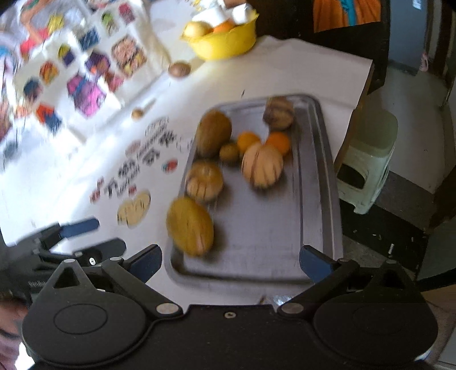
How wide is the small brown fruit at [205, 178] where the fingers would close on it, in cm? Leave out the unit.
4.7
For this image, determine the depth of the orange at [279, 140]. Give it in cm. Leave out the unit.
27.0
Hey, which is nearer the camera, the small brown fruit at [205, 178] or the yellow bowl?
small brown fruit
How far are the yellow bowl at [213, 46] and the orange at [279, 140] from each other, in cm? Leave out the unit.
33.9
